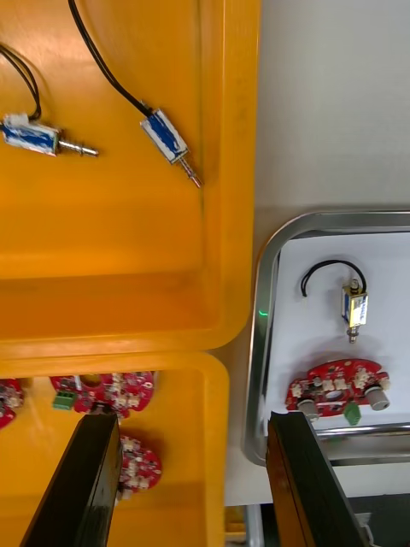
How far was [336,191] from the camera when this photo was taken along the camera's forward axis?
0.760 feet

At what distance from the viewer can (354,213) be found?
8.18 inches

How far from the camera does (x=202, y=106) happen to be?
7.90 inches

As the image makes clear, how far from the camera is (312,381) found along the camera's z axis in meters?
0.29

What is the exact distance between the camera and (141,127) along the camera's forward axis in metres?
0.19

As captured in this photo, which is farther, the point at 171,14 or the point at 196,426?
the point at 196,426

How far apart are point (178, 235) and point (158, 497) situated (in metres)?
0.32

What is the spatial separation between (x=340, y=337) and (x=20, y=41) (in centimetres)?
30.5

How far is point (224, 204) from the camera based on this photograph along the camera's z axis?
16.2 cm

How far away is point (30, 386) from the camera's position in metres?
0.29

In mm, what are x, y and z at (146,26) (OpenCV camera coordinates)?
(-28, -130, 181)

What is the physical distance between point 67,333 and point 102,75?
0.491 ft

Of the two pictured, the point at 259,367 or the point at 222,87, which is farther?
the point at 259,367

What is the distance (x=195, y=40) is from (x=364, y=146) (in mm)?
125

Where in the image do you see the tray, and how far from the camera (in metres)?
[260,342], 0.252 metres

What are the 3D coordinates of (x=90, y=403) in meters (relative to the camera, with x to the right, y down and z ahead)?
(-0.094, 0.123, 0.295)

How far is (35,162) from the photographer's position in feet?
0.69

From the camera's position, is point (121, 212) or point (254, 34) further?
point (121, 212)
